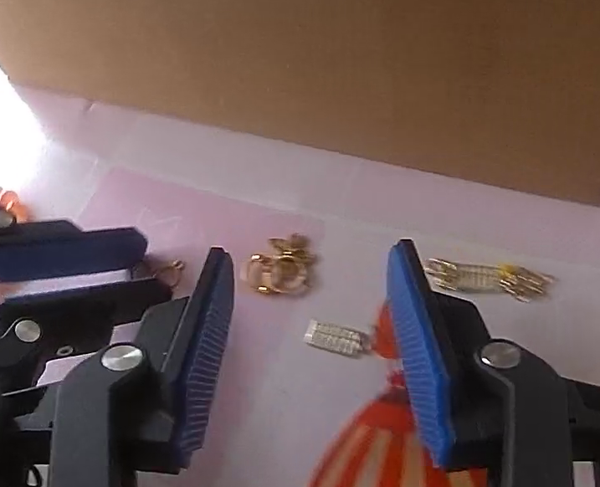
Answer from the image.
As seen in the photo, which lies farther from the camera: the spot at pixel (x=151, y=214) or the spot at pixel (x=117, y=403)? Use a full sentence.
Between the spot at pixel (x=151, y=214) and the spot at pixel (x=117, y=403), the object deeper in the scene is the spot at pixel (x=151, y=214).
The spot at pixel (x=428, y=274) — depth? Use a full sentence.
The spot at pixel (x=428, y=274) lies at roughly 15.1 cm from the camera.
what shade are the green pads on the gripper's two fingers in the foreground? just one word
blue
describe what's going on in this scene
black gripper fingers with blue ridged pads reach over a pale pinkish surface with a red design printed on it. a few small shiny gold and silvery pieces, possibly jewelry or hair clips, are scattered around. part of another black and blue gripper pokes in from the left.
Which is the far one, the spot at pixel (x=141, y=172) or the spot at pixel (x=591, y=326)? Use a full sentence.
Comparing how far the spot at pixel (x=141, y=172) and the spot at pixel (x=591, y=326) are from the camera, the farther is the spot at pixel (x=141, y=172).
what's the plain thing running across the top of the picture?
it's a brown surface that looks like cardboard.
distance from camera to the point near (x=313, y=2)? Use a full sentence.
The point near (x=313, y=2) is at a depth of 11.6 cm.
